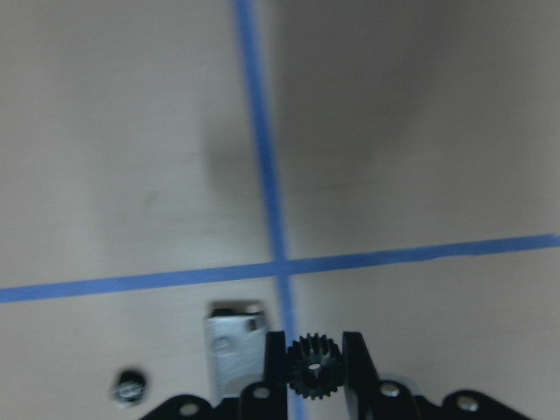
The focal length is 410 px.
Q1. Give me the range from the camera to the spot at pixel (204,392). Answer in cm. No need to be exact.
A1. 28

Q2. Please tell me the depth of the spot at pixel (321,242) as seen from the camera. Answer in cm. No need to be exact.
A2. 25

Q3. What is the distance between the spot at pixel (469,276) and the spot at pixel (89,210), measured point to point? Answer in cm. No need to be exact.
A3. 24

